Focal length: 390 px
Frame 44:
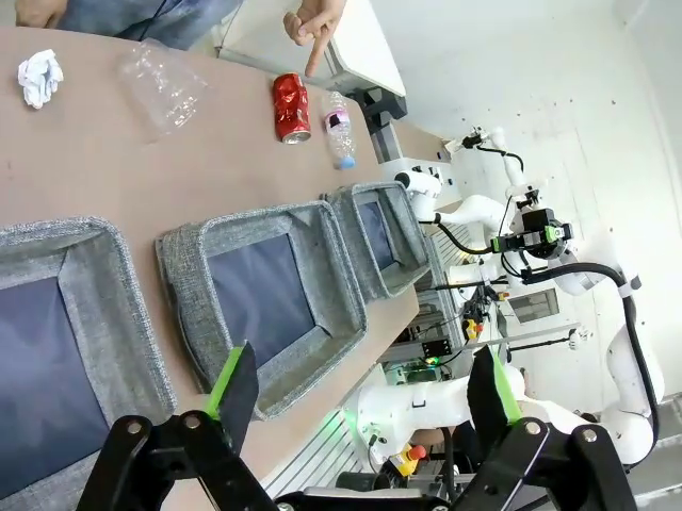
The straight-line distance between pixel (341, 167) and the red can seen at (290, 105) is 19.7cm.
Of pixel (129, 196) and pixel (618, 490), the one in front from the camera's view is pixel (618, 490).
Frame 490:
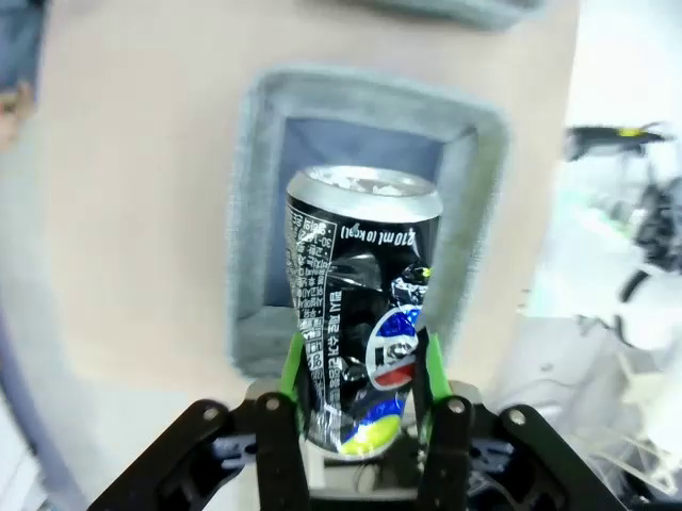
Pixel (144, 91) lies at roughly 31.9cm from the camera.
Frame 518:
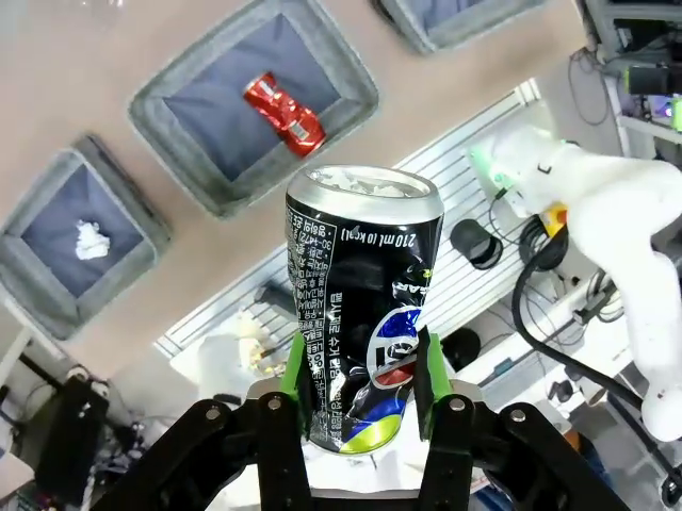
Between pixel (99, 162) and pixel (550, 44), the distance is 75.7cm.
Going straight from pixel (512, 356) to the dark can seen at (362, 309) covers 94.0cm.
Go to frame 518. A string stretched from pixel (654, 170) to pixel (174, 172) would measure 67.9cm.
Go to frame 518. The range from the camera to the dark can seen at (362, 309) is 11.6cm.
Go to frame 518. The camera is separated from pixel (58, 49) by 39.6cm.
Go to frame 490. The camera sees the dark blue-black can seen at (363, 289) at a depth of 11.4cm.
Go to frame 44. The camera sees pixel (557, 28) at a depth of 266.5cm.
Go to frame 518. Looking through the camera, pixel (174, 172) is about 45.9cm away.
